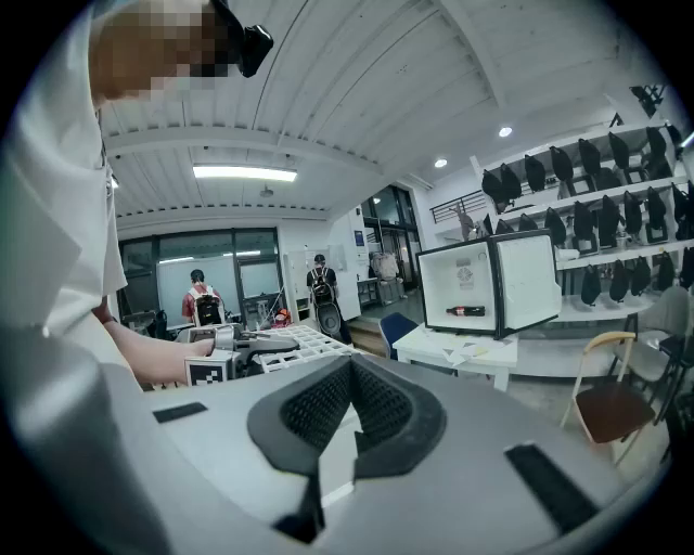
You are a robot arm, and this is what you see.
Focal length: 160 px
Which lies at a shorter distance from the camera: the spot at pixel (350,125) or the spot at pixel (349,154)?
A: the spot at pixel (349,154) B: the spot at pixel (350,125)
B

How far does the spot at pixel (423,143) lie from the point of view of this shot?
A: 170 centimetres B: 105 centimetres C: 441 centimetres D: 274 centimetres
A

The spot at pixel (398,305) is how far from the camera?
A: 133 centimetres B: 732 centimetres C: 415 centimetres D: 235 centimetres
C

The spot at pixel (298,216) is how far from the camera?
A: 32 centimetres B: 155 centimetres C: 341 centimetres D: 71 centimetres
C

